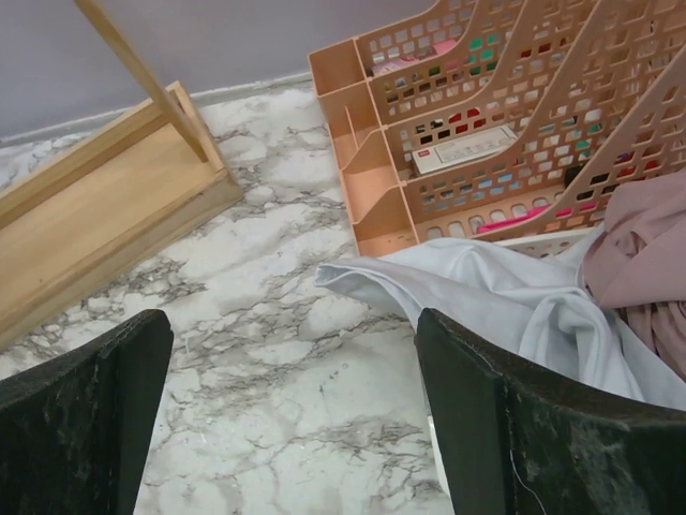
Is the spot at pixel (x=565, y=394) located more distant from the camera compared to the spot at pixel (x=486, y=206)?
No.
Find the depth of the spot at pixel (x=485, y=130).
21.6 in.
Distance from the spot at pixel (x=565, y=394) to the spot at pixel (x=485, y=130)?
20.2 in.
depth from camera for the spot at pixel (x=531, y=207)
20.8 in.
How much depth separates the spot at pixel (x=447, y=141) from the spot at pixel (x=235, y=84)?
7.7 in.
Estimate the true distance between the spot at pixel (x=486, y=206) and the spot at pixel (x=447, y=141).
3.5 in.
